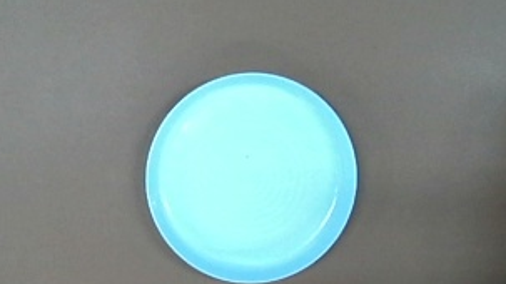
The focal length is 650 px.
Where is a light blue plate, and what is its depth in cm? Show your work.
Pixel: (253, 179)
Opposite edges: (146, 177), (358, 177)
Size in pixels = 358 - 146 = 212 px
Real size ≈ 18.8 cm
Depth = focal length × real size / size in pixels = 650 × 18.8 / 212 = 57.6 cm
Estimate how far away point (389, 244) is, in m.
0.597
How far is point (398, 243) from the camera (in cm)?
59.7
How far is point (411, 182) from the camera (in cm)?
58.7
